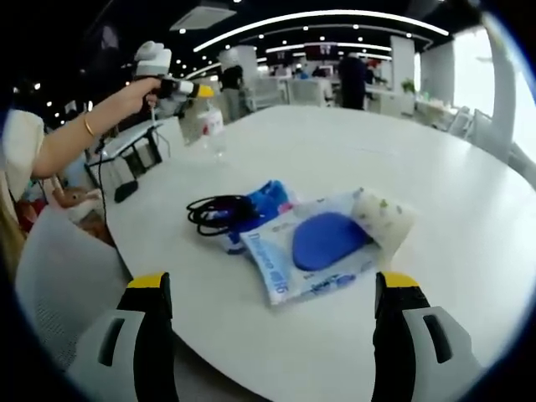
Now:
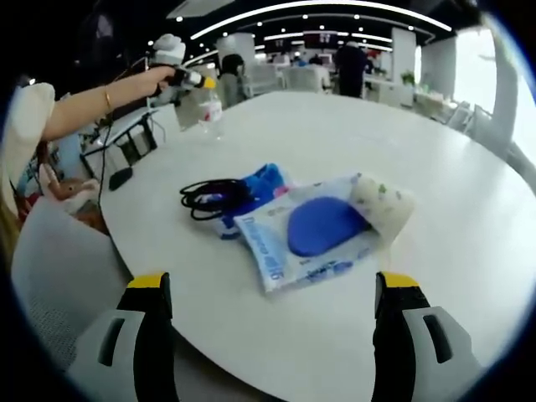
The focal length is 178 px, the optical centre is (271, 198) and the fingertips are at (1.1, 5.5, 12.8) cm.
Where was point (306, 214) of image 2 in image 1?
[310, 230]
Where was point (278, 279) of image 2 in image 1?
[283, 292]
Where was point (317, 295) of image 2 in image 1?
[321, 307]
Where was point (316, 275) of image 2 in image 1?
[319, 288]
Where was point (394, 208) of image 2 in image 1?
[394, 223]
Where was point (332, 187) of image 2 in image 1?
[334, 202]
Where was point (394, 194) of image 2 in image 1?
[395, 209]
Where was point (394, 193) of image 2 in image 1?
[394, 208]
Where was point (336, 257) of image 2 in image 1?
[339, 271]
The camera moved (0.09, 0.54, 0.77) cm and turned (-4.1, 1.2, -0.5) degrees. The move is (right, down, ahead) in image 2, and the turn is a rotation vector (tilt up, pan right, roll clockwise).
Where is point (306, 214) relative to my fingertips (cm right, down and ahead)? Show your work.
Same point in image 1: (310, 230)
Lens distortion: small
Corrected for the turn = (310, 230) rotated by (4.1, -1.2, 0.5) degrees = (306, 217)
Shift in y = 217 - 214 = 3 px, too small to triangulate
Estimated depth ≈ 22.7 cm
Right of the camera ≈ 4.5 cm
Down from the camera ≈ 2.2 cm
Offset = (right, down, depth) - fingertips = (4.5, 2.2, 22.7) - (1.1, 5.5, 12.8) = (3.4, -3.3, 9.9) cm
Between the fingers? no
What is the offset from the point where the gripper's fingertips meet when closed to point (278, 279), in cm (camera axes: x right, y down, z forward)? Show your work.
Same point in image 1: (283, 292)
Lens distortion: small
Corrected for the turn = (283, 292) rotated by (4.1, -1.2, 0.5) degrees = (278, 276)
Shift in y = 276 - 279 = -3 px, too small to triangulate
Estimated depth ≈ 16.7 cm
Right of the camera ≈ 0.7 cm
Down from the camera ≈ 8.2 cm
Offset = (right, down, depth) - fingertips = (0.7, 8.2, 16.7) - (1.1, 5.5, 12.8) = (-0.4, 2.7, 3.9) cm
Between the fingers? no
